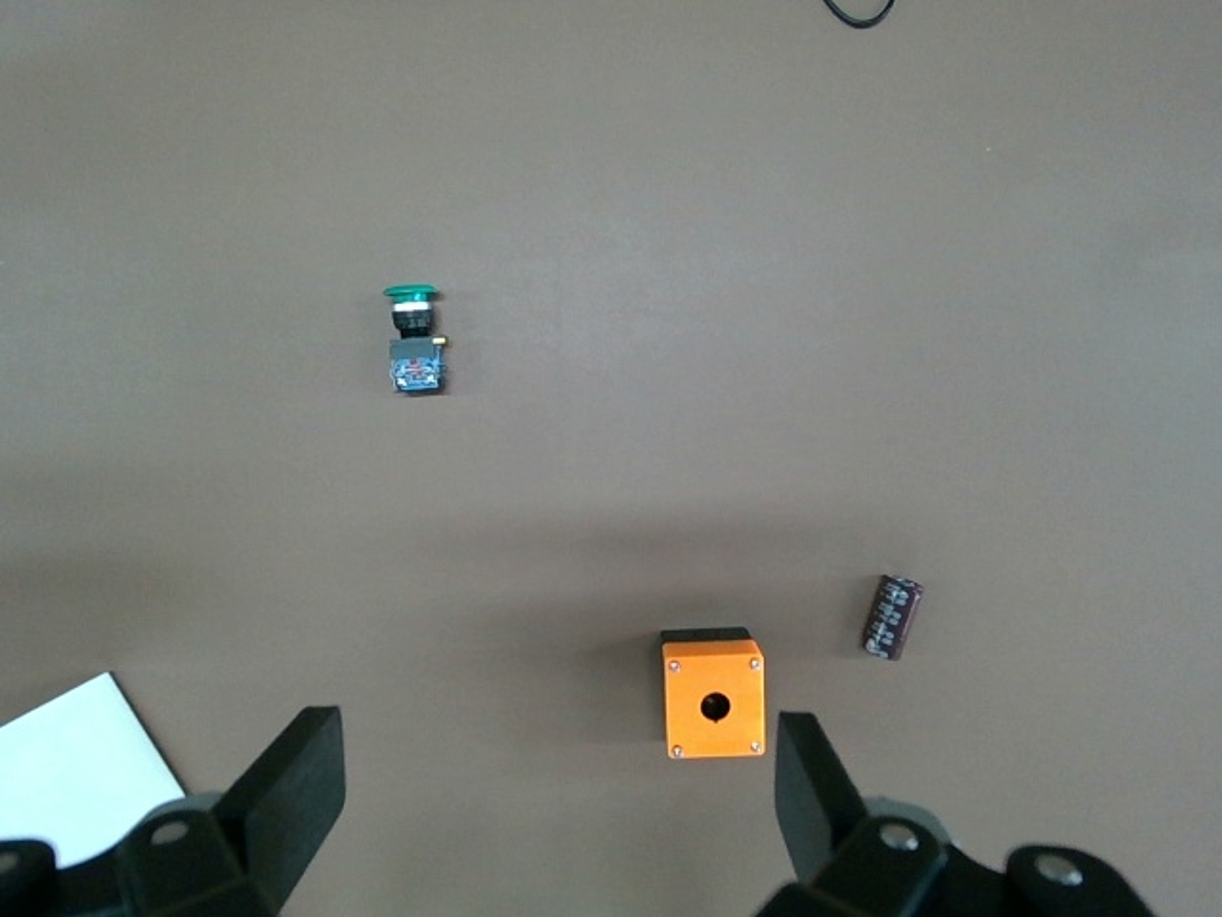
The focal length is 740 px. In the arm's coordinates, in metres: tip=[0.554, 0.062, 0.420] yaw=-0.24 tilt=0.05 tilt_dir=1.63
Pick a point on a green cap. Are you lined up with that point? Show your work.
Green cap: pixel (413, 291)
Going straight down, the gripper lands at: (605, 500)
Gap right in the image ≈ -0.140 m
Gap up in the image ≈ 0.160 m
Image right, in the arm's axes = (cos(yaw), sin(yaw)) = (cos(-0.24), sin(-0.24)) = (0.971, -0.238)
Image up, in the arm's axes = (-sin(yaw), cos(yaw)) = (0.238, 0.971)
Move = gap right * image right + gap up * image up = -0.140 * (0.971, -0.238) + 0.160 * (0.238, 0.971) = (-0.098, 0.189) m
New position = tip + move = (0.554, 0.062) + (-0.098, 0.189) = (0.456, 0.251) m
Distance to move = sqrt((-0.098)^2 + 0.189^2) = 0.213 m
Lined up (within 0.02 m)? 0.213 >= 0.02, so no
